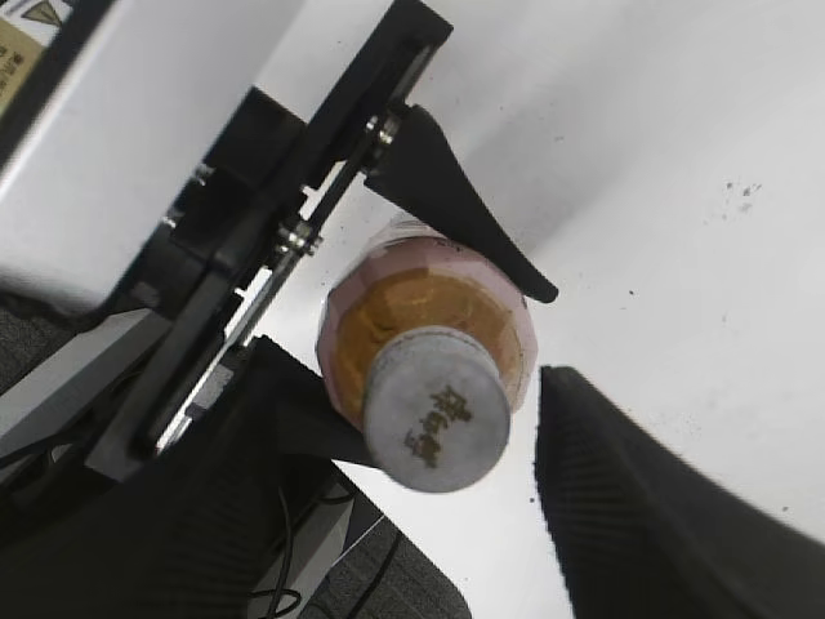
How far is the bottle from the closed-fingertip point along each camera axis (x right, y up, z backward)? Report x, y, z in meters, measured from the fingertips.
[0.004, 0.014, -0.011]

